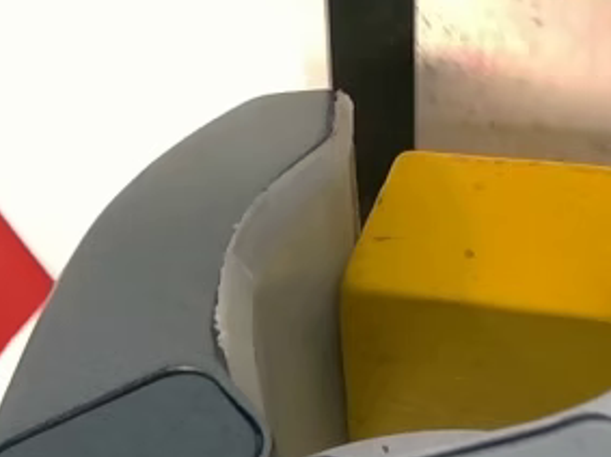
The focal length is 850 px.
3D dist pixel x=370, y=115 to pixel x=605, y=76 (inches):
1.9
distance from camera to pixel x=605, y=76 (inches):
6.1
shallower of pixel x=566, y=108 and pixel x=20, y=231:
pixel x=566, y=108
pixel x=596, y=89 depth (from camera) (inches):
6.2
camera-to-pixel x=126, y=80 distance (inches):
7.5
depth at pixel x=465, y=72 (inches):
6.5
